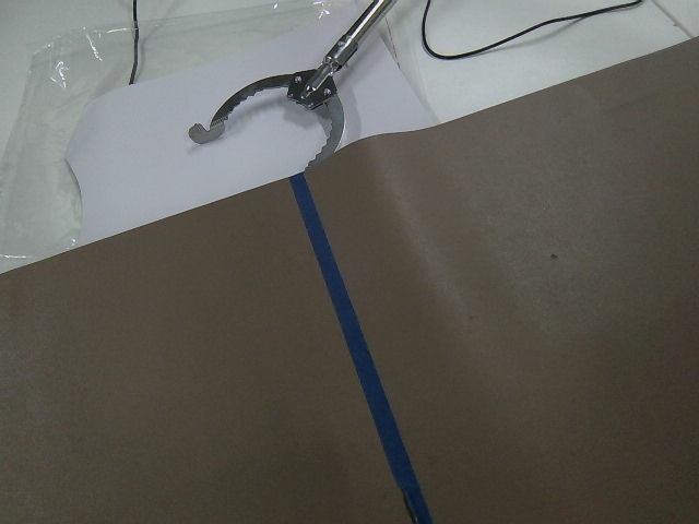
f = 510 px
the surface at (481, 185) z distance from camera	12 inches
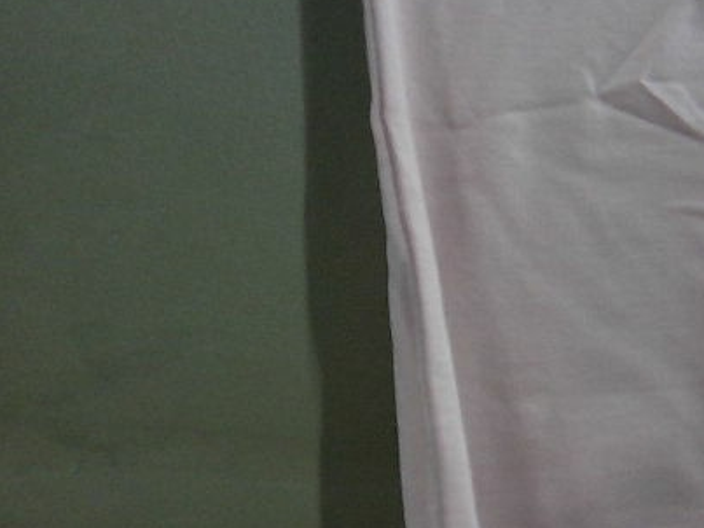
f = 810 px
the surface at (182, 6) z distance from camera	7 inches
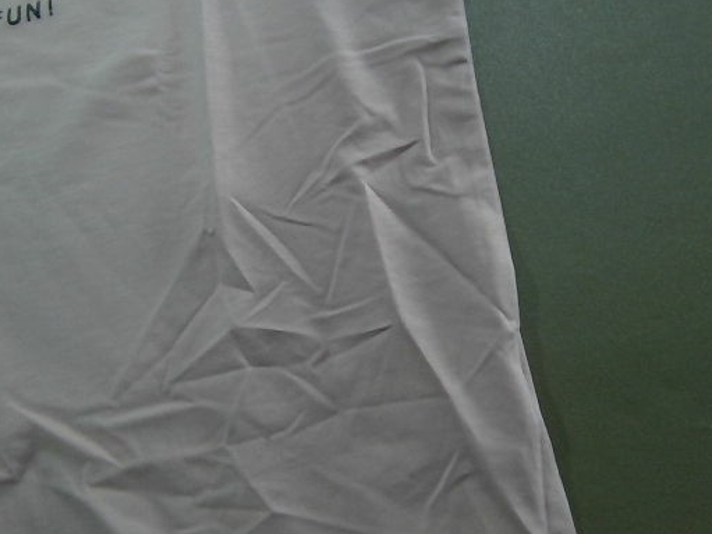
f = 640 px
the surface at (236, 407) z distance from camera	9 inches
